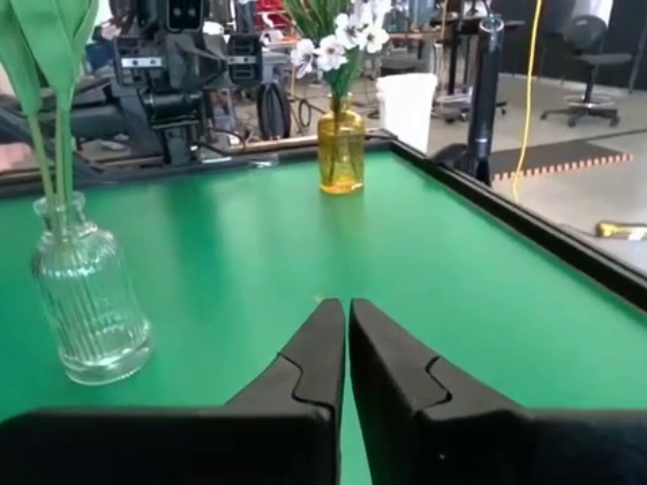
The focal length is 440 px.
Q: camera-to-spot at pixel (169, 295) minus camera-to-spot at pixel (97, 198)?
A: Roughly -9.7 in.
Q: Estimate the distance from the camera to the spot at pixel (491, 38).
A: It's roughly 102.6 in from the lens.
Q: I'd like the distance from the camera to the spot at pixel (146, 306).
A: The spot at pixel (146, 306) sits about 15.1 in away.
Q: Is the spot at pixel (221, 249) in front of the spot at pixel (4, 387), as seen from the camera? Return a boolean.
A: False
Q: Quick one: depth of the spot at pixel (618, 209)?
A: 97.5 in or so.
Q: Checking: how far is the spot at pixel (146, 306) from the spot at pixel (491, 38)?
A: Estimated: 110.2 in.
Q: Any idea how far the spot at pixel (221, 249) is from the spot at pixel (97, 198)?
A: ~11.7 in
